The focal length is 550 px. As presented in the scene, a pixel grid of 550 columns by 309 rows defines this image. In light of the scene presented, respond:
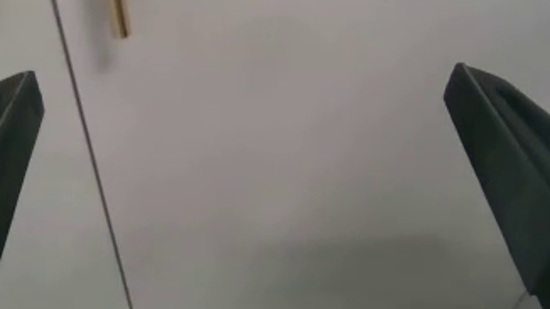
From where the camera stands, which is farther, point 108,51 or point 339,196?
point 339,196

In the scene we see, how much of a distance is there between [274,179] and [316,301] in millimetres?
208

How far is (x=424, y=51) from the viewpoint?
0.345 meters

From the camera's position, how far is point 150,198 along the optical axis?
42.2cm

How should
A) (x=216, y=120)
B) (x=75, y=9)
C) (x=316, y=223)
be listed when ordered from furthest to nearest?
(x=316, y=223), (x=216, y=120), (x=75, y=9)

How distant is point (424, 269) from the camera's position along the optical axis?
0.551m

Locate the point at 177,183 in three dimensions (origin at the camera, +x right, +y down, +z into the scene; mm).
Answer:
(-73, 21, 411)

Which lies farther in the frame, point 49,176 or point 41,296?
point 41,296

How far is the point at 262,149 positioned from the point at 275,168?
0.023 metres

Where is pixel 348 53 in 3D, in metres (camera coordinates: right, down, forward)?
(0.043, -0.062, 0.338)

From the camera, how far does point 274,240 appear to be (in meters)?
0.486

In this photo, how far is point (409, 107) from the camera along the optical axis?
0.380 metres

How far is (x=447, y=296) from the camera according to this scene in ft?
1.963

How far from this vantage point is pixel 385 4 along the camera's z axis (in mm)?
315

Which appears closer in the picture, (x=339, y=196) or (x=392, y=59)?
(x=392, y=59)

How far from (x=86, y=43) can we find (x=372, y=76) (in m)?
0.177

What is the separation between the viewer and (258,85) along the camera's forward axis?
0.347 metres

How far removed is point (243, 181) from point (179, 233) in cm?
8.5

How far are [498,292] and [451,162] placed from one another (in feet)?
0.777

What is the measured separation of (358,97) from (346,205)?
12.0cm

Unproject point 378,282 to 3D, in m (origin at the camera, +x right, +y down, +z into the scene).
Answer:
(0.098, 0.123, 0.563)

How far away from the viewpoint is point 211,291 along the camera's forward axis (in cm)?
54.4

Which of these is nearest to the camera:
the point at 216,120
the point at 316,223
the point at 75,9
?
the point at 75,9
